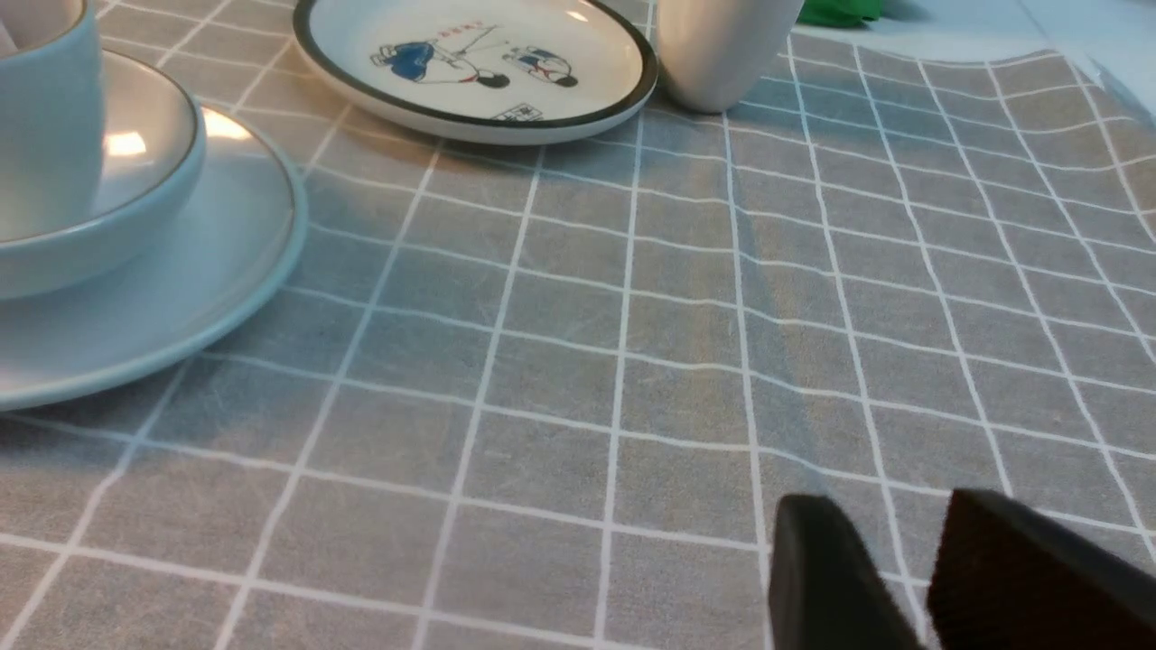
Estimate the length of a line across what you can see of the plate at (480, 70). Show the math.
Physical size ~ 17.8 cm
Edge pixels: (315, 72), (657, 72)
Size in the image = 657 - 315 = 342 px
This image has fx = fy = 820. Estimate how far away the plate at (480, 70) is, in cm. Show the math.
Distance from the camera = focal length * physical size / size in the image = 820 * 17.8 / 342 = 42.7 cm
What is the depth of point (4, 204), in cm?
23.8
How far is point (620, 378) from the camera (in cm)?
30.5
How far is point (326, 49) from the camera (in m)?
0.411
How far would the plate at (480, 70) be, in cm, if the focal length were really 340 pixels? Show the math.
Distance from the camera = focal length * physical size / size in the image = 340 * 17.8 / 342 = 17.7 cm
